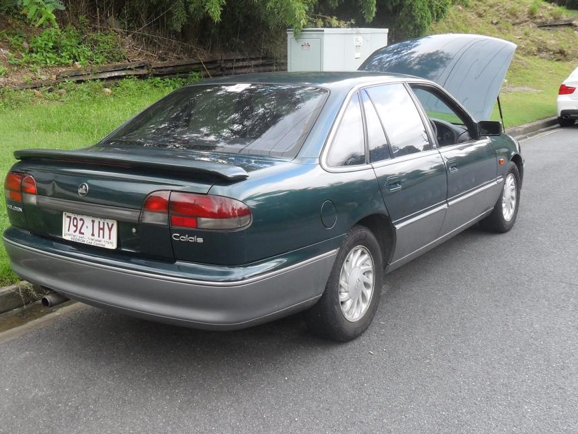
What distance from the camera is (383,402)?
10.7 ft

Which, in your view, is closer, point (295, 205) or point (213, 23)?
point (295, 205)

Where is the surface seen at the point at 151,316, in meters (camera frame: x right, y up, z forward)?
(-0.67, -0.48, 3.21)

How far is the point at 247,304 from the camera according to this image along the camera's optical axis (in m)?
3.12

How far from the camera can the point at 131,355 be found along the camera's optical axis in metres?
3.67

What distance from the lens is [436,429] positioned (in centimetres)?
302

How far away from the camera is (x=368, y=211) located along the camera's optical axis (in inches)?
150

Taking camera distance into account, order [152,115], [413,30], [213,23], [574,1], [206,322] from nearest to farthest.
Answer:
[206,322], [152,115], [213,23], [413,30], [574,1]

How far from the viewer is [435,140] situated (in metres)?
4.80

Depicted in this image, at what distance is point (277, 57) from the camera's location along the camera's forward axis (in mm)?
14662

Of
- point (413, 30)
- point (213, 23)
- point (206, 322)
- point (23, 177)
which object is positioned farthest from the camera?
point (413, 30)

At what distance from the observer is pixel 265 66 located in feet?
47.0

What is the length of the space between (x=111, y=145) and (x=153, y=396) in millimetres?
1576

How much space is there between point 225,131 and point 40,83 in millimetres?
7684

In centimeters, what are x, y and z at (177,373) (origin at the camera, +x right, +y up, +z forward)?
(-59, -82, 348)

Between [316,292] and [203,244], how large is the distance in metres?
0.74

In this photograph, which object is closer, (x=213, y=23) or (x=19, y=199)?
(x=19, y=199)

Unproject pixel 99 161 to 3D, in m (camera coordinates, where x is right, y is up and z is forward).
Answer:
(-0.99, 0.29, 3.39)

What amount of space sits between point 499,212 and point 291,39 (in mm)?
7483

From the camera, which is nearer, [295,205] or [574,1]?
[295,205]

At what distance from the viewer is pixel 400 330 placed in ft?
13.5

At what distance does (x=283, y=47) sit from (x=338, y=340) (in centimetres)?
1203

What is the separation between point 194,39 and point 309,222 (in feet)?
35.8
